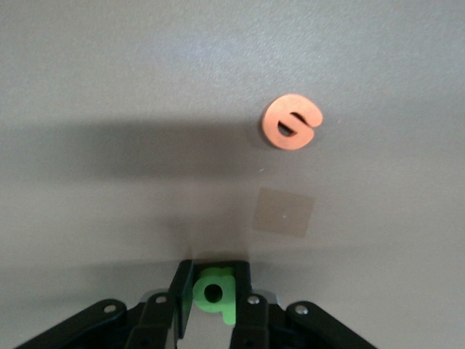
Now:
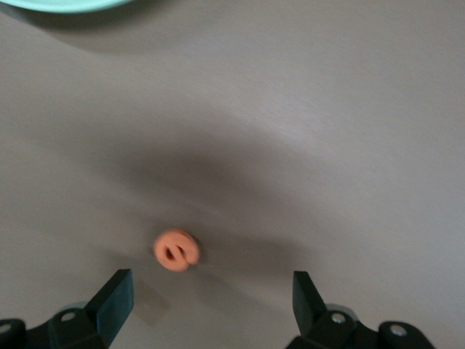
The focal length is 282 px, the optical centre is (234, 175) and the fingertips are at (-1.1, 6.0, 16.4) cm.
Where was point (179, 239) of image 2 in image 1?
[290, 102]
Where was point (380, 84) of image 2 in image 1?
out of view
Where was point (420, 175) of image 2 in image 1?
out of view
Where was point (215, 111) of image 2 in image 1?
out of view
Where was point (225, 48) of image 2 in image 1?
out of view
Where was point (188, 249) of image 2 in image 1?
[306, 109]
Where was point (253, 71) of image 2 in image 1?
out of view
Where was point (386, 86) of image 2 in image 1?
out of view
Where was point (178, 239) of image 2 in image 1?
[289, 103]
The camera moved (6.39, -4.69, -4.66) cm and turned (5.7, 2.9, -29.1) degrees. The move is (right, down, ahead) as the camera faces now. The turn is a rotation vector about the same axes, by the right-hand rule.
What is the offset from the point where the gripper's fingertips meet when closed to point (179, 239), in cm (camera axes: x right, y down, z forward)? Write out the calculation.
Match in image 1: (290, 102)
Lens distortion: small
With the camera's turn undone = (290, 102) rotated by (-5.7, -2.9, 29.1) degrees = (296, 162)
Disparity in x = 296 − 179 = 117 px
Pixels from centre = 296 − 234 = 62 px
Depth = (focal length × move right − pixels from centre × move ahead) / disparity = (282 × 6.39 − 62 × (-4.66)) / 117 = (1801.98 − (-288.92)) / 117 = 2090.9 / 117 = 17.9 cm
Right of the camera = (x − centre x) × depth / focal length = (179 − 234) × 17.9 / 282 = -3.5 cm
Down from the camera = (y − centre y) × depth / focal length = (239 − 175) × 17.9 / 282 = 4.1 cm
Offset = (right, down, depth) − fingertips = (-3.5, 4.1, 17.9) − (-1.1, 6.0, 16.4) = (-2.4, -1.9, 1.5) cm
Between the fingers? no
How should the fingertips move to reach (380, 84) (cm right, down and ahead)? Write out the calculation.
Match in image 1: out of view, so can't triangulate
Estimated depth ≈ 17.1 cm
Right of the camera = (x − centre x) × depth / focal length = (380 − 234) × 17.1 / 282 = 8.9 cm
Down from the camera = (y − centre y) × depth / focal length = (84 − 175) × 17.1 / 282 = -5.5 cm
Offset = (right, down, depth) − fingertips = (8.9, -5.5, 17.1) − (-1.1, 6.0, 16.4) = (10.0, -11.5, 0.7) cm
Between the fingers? no
